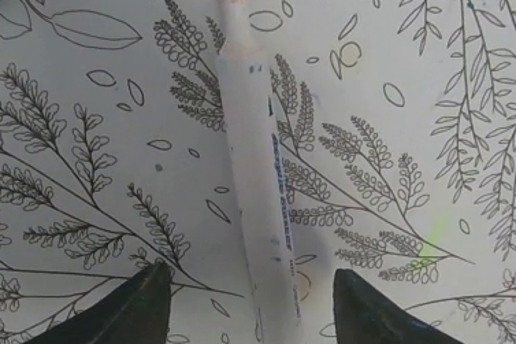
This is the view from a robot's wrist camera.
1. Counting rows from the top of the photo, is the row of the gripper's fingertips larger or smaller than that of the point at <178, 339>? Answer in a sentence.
The row number is smaller for the gripper's fingertips.
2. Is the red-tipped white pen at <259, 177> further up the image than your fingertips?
Yes.
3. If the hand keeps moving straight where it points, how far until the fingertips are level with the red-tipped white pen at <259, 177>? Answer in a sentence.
Measured along the approach axis, the fingertips are short of the red-tipped white pen at <259, 177> by 0.014 meters.
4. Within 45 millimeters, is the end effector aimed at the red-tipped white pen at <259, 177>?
Yes
